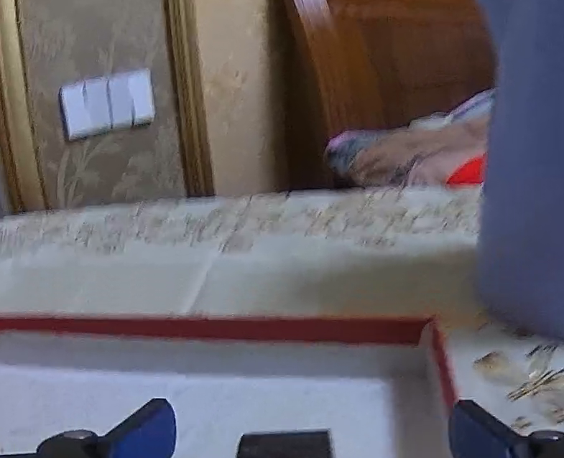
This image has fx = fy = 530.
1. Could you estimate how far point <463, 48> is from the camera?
144.3 centimeters.
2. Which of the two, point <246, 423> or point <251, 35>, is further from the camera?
Point <251, 35>.
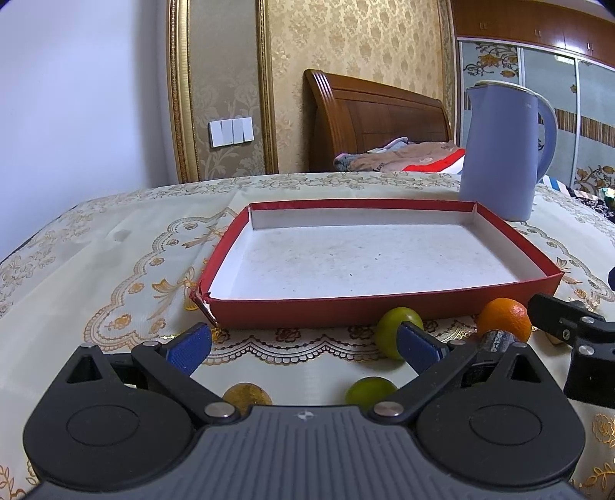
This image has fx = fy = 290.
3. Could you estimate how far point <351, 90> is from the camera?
125.6 centimeters.
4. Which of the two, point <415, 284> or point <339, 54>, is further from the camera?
Point <339, 54>.
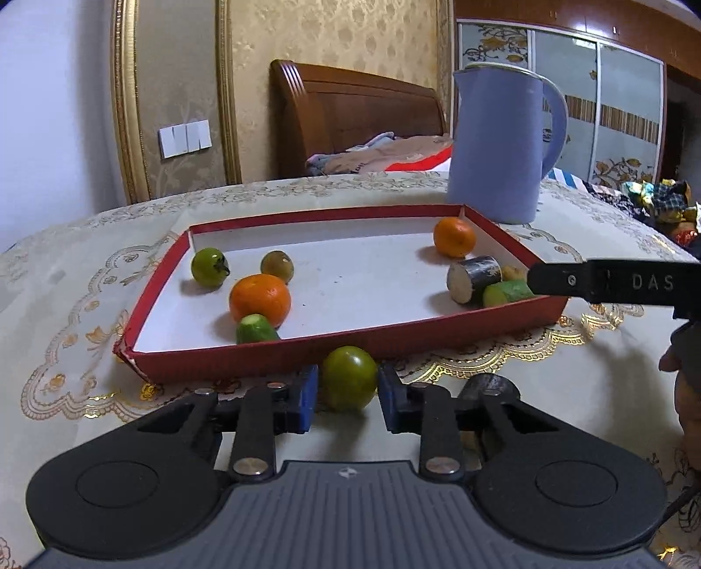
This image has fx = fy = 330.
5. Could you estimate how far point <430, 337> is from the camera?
19.7 centimeters.
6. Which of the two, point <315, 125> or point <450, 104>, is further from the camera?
Point <450, 104>.
